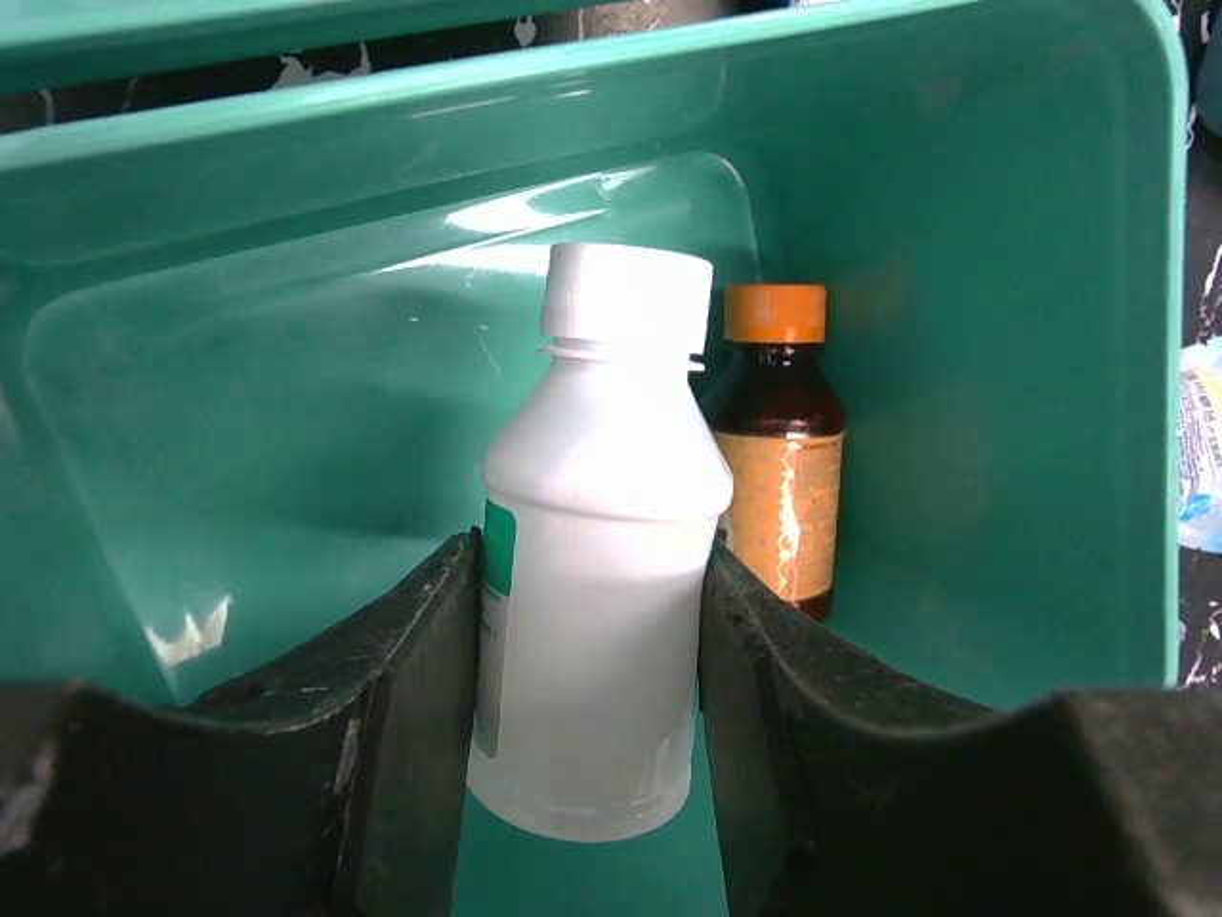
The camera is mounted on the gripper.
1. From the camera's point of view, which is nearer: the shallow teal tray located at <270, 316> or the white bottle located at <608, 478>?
The white bottle
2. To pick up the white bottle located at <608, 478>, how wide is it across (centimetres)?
Approximately 3.7 cm
